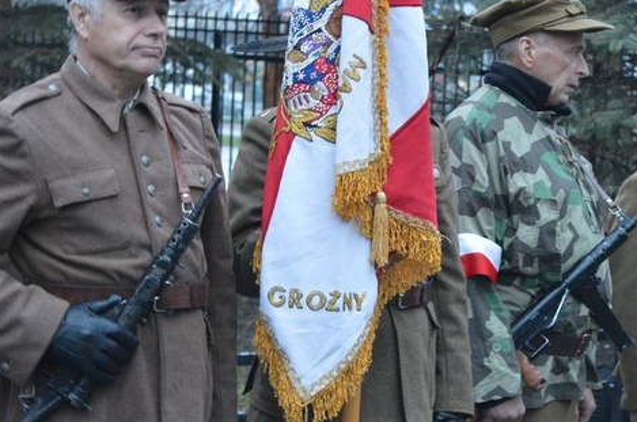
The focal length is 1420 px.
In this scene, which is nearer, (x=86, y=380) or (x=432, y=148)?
(x=86, y=380)

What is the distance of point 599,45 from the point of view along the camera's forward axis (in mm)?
9281

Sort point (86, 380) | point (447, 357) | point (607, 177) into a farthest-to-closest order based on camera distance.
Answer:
point (607, 177) → point (447, 357) → point (86, 380)

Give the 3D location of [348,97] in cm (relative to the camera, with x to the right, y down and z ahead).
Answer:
(9, -34, 417)

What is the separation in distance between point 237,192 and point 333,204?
0.49 m

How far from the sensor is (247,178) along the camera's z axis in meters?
4.49

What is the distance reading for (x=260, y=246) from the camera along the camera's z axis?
4307 mm

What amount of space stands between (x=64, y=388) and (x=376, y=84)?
1.27 metres

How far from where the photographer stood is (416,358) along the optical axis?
4304 mm

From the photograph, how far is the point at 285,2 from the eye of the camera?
54.4ft

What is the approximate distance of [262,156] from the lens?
4.46m

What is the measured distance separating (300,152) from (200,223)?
14.6 inches

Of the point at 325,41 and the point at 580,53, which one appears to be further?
the point at 580,53

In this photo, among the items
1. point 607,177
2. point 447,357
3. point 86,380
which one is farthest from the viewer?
point 607,177

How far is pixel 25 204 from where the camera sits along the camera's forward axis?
147 inches

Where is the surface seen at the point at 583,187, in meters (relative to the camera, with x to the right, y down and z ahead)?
(0.93, -0.08, 4.96)

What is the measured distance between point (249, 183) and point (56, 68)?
685 cm

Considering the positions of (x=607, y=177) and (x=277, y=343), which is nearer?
(x=277, y=343)

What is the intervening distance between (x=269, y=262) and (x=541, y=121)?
1.29 metres

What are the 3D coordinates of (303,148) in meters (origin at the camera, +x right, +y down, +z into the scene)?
(-0.04, -0.18, 4.18)

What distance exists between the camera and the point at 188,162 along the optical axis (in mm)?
4130

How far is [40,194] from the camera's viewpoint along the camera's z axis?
376 centimetres

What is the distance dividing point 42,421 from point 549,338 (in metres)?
1.87
